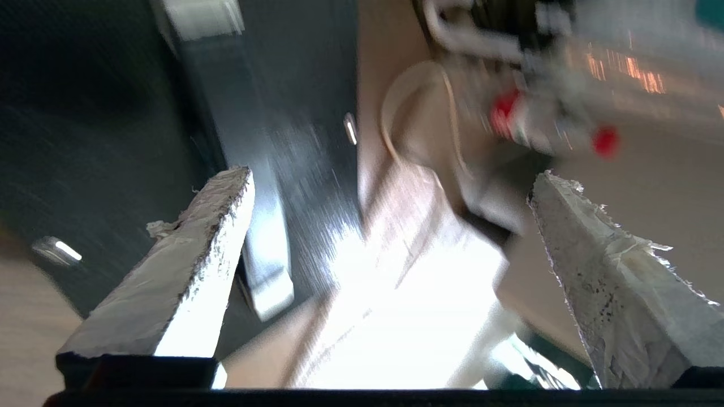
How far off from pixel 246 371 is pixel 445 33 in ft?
1.729

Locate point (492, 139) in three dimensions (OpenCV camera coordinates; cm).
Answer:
(22.2, -11.1, 62.1)

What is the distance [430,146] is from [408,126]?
6.2 centimetres

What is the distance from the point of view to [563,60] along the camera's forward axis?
38.1cm

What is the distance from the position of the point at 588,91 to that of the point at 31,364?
0.583 metres

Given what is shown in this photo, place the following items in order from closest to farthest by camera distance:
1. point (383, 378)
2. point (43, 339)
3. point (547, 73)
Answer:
1. point (43, 339)
2. point (547, 73)
3. point (383, 378)

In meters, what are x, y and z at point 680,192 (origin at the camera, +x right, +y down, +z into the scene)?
(0.401, -0.016, 0.454)

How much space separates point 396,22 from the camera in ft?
1.363

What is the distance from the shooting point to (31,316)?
278 millimetres

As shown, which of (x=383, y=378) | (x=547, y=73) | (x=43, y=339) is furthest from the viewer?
(x=383, y=378)

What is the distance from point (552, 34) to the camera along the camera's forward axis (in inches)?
14.60

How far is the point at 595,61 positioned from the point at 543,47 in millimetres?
53

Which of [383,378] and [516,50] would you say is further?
[383,378]

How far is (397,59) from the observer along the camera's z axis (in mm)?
439

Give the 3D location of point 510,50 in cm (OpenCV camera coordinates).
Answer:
(16.8, -17.6, 41.2)

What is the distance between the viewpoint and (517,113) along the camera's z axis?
457 mm

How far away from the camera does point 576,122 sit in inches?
16.67

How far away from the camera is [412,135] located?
51.8cm

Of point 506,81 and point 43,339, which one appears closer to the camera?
point 43,339

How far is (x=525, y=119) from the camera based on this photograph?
45.0 cm

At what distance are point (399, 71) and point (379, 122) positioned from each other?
0.067 metres

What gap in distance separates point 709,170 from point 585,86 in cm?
20.4

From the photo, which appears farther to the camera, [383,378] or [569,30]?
[383,378]
